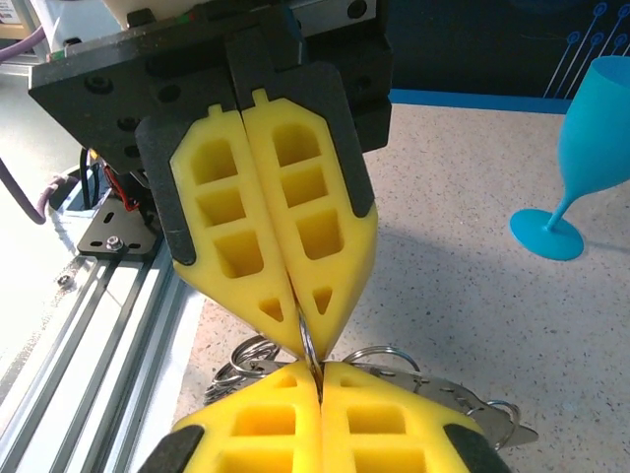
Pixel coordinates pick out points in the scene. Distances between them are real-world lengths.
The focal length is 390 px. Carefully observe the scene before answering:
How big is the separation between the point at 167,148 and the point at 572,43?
72.3cm

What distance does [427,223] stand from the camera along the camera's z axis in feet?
1.340

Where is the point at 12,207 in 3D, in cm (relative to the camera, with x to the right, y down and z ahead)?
(-31.3, -3.4, 39.2)

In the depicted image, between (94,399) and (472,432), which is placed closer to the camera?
(472,432)

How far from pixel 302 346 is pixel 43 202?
0.401 m

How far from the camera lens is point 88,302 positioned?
0.317m

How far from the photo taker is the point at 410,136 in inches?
20.88

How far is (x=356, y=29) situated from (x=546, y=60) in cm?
65.3

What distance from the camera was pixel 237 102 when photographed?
0.327 ft

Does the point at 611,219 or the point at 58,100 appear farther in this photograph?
the point at 611,219

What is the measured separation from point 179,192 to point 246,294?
0.098ft

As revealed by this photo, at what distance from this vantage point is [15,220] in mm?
379

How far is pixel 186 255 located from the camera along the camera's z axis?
9.2 centimetres

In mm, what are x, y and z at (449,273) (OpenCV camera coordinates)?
(125, 31, 361)

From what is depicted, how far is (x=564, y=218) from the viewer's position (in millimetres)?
426

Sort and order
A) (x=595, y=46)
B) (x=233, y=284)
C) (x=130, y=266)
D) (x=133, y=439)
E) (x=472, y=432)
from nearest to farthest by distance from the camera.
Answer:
(x=472, y=432) → (x=233, y=284) → (x=133, y=439) → (x=130, y=266) → (x=595, y=46)

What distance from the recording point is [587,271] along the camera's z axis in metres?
0.371
